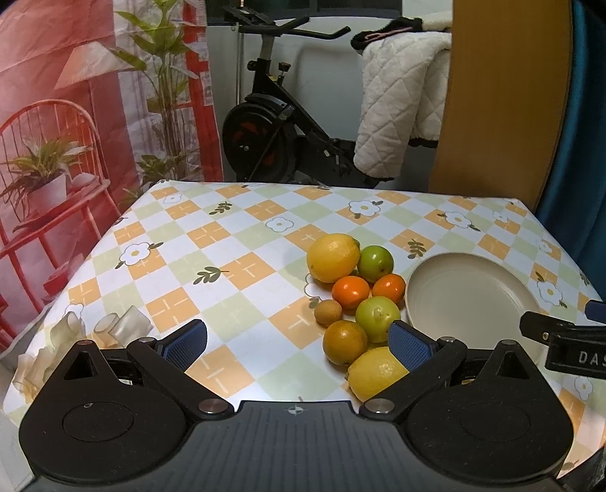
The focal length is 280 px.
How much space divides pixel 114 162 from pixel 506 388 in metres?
1.034

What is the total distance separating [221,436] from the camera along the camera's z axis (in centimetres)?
4.9

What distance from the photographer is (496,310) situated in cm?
29.2

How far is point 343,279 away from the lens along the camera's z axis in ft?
1.023

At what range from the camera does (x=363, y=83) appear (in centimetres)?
79.6

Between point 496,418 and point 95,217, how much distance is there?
1.043 metres

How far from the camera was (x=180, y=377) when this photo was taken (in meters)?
0.071

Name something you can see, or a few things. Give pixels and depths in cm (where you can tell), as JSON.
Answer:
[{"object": "crumpled clear wrapper", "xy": [75, 337]}, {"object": "checked tablecloth", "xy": [227, 256], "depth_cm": 39.1}, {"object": "white quilted blanket", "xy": [401, 98], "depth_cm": 69.6}, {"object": "large lemon", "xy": [332, 256], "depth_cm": 31.8}, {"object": "empty cream plate", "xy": [470, 291], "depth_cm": 32.1}, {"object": "wooden panel", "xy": [500, 98], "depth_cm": 45.3}]

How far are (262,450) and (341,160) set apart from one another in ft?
3.715

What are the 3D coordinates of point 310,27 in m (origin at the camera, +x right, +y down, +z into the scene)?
(0.063, -1.136, 1.061)

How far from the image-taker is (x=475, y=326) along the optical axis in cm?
28.0

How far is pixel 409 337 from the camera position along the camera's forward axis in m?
0.114

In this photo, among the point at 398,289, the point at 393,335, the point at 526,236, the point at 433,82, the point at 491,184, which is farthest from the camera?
the point at 433,82

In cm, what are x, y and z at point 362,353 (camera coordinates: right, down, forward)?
(5.9, 8.9, 24.3)

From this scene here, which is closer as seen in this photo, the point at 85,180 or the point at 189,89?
the point at 85,180

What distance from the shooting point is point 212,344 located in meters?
0.283

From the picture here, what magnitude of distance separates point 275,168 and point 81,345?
4.409ft

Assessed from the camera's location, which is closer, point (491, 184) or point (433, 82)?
point (491, 184)
